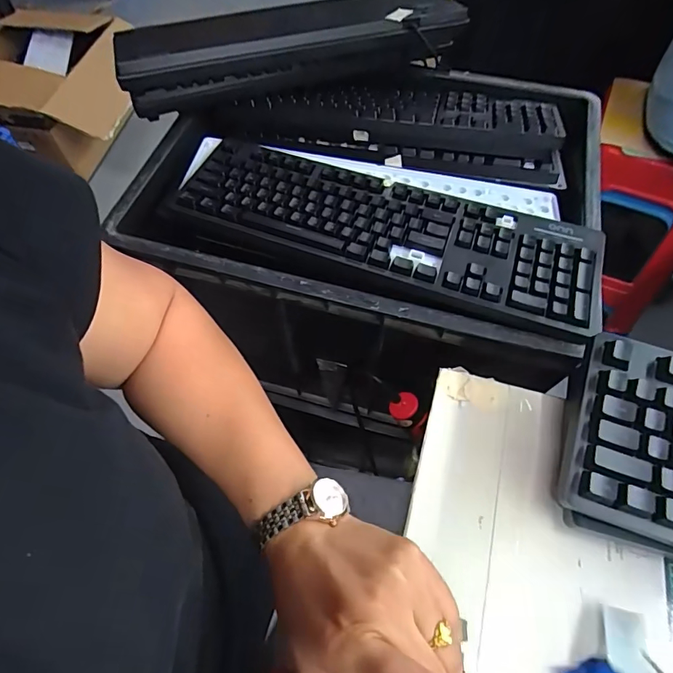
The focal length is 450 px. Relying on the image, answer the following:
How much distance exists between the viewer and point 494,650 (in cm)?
33.2

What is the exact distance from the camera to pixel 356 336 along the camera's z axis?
531mm

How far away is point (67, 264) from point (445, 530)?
0.340 meters

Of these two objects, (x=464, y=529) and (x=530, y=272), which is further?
(x=530, y=272)

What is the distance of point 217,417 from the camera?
307mm

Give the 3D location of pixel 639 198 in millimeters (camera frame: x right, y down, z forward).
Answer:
(647, -294, 955)

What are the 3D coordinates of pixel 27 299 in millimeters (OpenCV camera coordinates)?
(-127, -15, 184)

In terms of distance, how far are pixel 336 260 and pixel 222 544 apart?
27.5 cm

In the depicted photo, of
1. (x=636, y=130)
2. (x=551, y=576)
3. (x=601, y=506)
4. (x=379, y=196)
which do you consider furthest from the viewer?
(x=636, y=130)

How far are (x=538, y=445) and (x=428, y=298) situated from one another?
0.170 metres

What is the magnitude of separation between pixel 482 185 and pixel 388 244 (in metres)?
0.181

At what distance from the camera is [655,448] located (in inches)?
12.13

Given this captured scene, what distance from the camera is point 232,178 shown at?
0.498 metres

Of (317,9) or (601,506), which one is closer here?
(601,506)

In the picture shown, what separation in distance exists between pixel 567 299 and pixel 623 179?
0.703m

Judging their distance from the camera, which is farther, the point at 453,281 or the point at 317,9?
the point at 317,9

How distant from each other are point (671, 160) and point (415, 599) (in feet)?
3.394

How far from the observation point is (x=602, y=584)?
348mm

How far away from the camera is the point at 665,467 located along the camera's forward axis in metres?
0.303

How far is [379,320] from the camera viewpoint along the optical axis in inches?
19.05

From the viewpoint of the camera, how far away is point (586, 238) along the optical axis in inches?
18.14

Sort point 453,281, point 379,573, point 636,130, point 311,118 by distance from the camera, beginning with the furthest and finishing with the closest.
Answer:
1. point 636,130
2. point 311,118
3. point 453,281
4. point 379,573

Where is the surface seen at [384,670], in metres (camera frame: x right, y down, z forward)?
(0.020, 0.138, 0.185)
